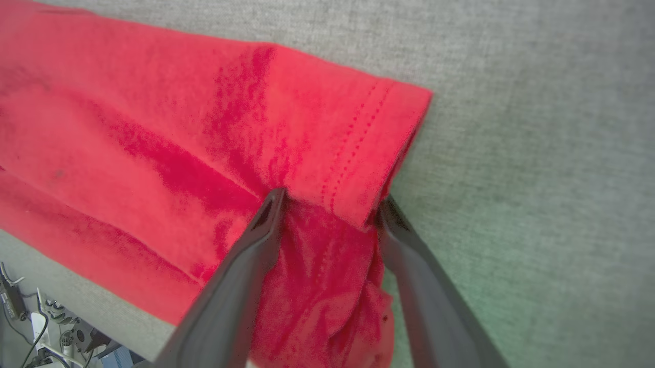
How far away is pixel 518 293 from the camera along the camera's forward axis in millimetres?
85

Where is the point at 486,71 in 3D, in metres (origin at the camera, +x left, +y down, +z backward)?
(-0.052, -0.035, -0.079)

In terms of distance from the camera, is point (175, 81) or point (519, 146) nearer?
point (519, 146)

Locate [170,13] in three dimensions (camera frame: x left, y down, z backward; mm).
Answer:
(68, -74, -107)

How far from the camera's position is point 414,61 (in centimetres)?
8.4

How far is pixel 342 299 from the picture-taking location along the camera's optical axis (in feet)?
0.32

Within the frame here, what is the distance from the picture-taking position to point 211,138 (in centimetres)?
10.4

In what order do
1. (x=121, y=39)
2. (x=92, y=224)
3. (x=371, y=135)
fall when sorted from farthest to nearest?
(x=92, y=224) → (x=121, y=39) → (x=371, y=135)

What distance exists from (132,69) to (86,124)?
0.143 ft

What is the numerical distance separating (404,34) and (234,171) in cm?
8.2

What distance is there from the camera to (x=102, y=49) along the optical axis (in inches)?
4.42

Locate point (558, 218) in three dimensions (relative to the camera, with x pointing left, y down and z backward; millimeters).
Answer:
(-76, 12, -79)

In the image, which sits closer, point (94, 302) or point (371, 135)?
point (371, 135)

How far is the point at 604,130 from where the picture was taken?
73 mm

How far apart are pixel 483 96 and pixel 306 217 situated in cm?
7.6

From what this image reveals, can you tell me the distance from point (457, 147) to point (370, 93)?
0.114 ft

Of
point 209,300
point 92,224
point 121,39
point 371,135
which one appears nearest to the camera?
point 209,300

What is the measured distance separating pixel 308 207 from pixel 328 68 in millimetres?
53

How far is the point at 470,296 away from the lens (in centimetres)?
9.0

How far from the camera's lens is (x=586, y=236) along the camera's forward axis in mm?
77

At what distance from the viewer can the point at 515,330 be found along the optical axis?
0.287ft

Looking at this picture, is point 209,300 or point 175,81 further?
point 175,81

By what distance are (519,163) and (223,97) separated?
4.30 inches
